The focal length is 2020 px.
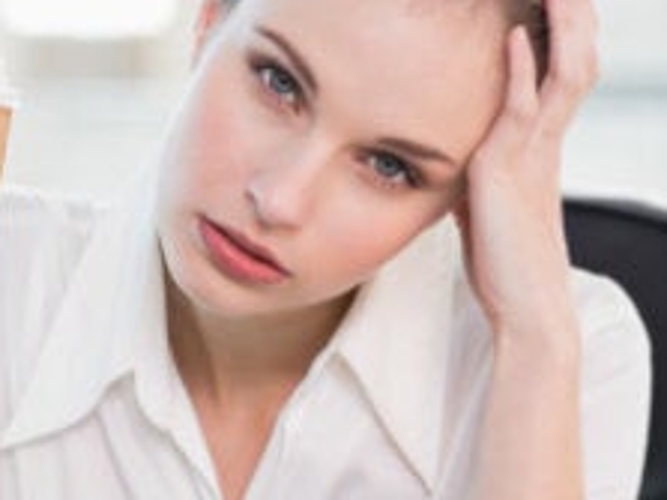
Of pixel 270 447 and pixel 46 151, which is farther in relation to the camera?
pixel 46 151

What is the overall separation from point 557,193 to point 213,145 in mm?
225

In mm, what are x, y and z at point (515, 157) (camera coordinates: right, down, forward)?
(112, -57, 1265)

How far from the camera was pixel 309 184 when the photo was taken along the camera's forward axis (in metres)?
1.18

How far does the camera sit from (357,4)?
1.21 meters

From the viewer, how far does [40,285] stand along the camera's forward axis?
1.44 m

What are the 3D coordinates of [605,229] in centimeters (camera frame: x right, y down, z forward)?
(19, -1, 147)

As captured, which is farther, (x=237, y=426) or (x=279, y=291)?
(x=237, y=426)

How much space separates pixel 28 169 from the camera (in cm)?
269

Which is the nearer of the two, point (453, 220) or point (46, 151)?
point (453, 220)

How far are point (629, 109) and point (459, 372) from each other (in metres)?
1.15

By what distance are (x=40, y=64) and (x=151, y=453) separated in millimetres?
1321

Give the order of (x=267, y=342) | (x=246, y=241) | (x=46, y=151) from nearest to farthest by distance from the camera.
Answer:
1. (x=246, y=241)
2. (x=267, y=342)
3. (x=46, y=151)

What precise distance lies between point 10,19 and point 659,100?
831 mm

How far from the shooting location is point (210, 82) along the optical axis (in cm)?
125

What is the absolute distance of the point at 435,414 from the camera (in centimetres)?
139

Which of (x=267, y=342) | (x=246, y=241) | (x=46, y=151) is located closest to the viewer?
(x=246, y=241)

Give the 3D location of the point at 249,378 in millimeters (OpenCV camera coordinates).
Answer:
(-59, 91, 1434)

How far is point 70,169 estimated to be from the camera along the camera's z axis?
2.68 metres

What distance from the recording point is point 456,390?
1.41 metres

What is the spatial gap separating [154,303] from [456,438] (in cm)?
23

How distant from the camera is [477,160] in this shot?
126 centimetres

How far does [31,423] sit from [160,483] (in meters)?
0.10
